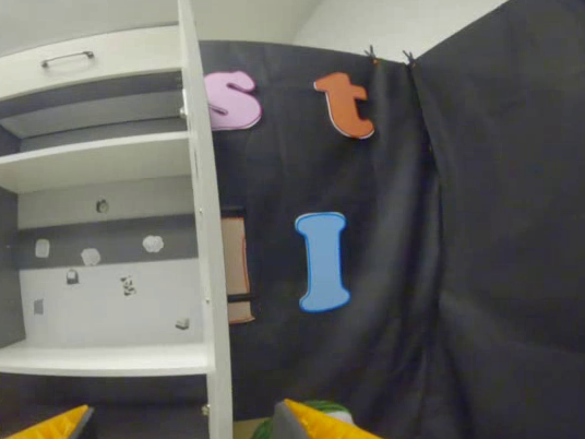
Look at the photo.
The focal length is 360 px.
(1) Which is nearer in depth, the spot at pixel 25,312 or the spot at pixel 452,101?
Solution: The spot at pixel 25,312
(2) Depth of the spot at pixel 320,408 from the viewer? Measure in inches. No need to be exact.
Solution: 29 inches
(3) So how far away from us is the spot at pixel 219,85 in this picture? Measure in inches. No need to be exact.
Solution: 39 inches
